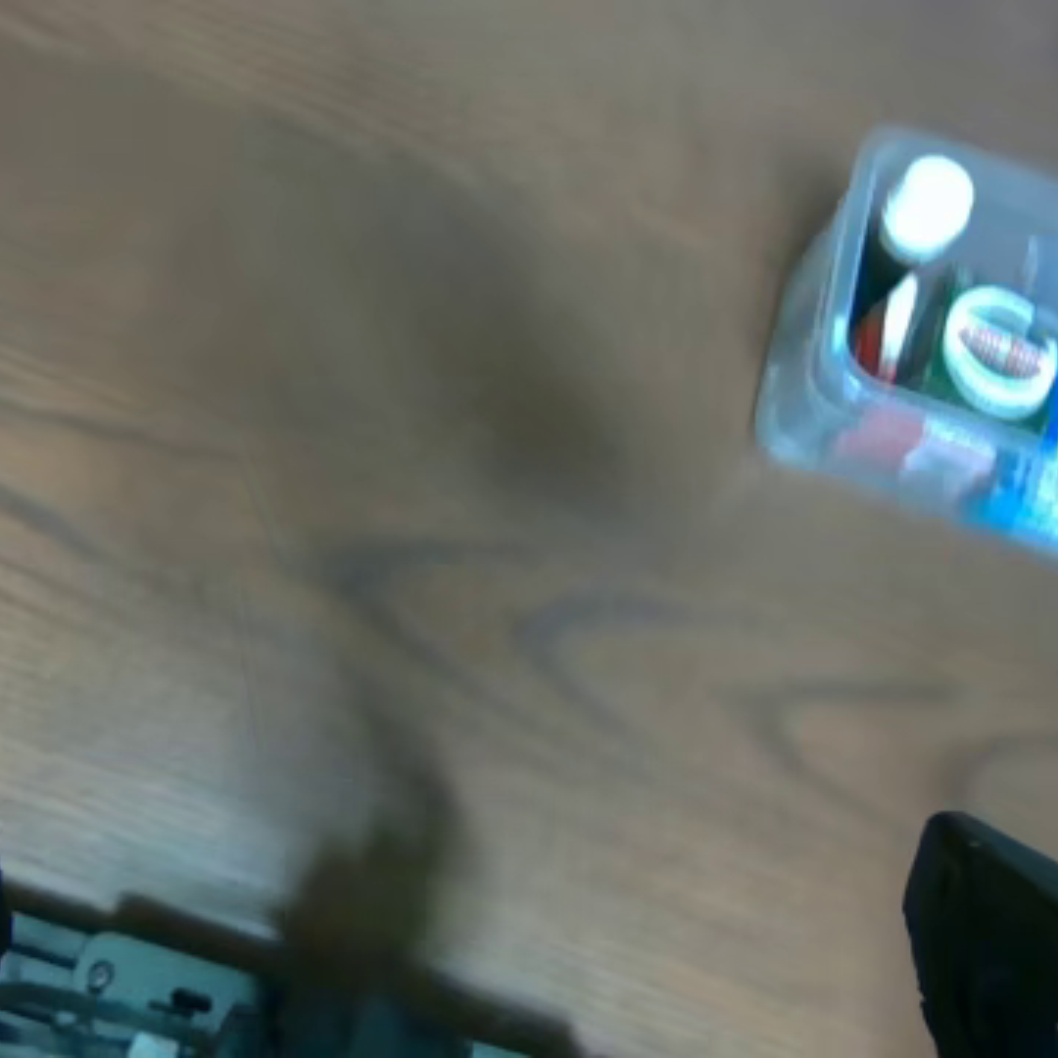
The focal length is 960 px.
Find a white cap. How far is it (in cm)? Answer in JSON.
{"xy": [933, 201], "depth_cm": 39.2}
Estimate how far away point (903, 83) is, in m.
0.560
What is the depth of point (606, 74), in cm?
53.7
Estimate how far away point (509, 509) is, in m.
0.455
